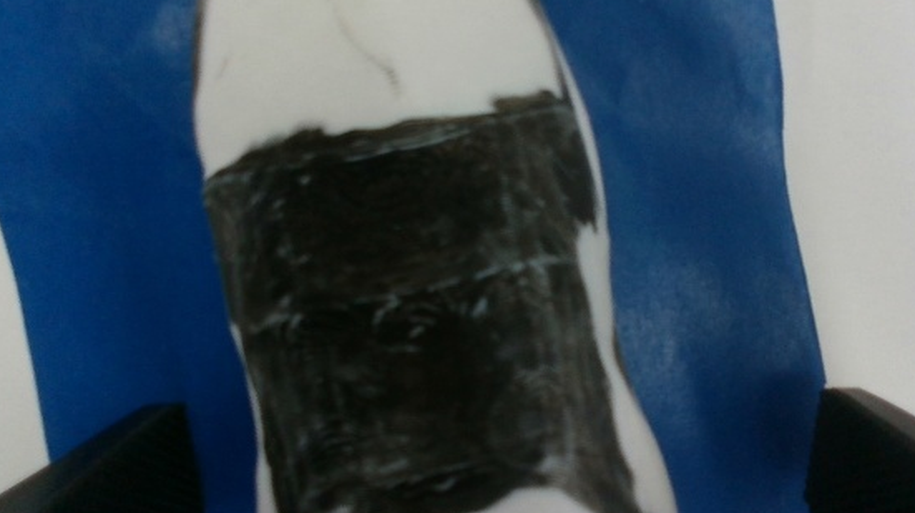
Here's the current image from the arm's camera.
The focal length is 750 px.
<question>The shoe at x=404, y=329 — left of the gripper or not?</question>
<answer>yes</answer>
